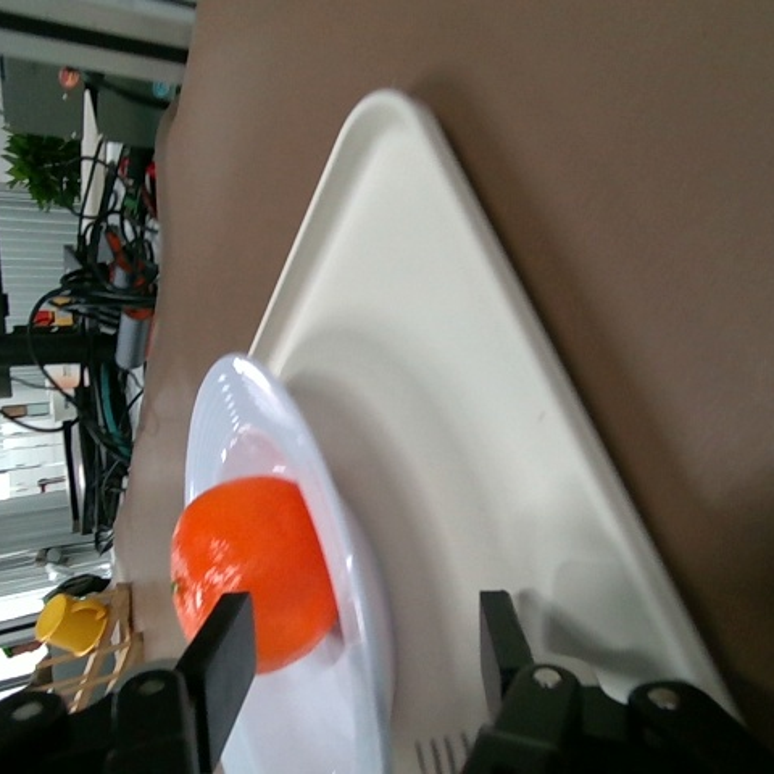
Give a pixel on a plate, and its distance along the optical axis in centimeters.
(258, 405), 23.9cm
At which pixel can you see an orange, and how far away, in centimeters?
(249, 565), 21.7cm
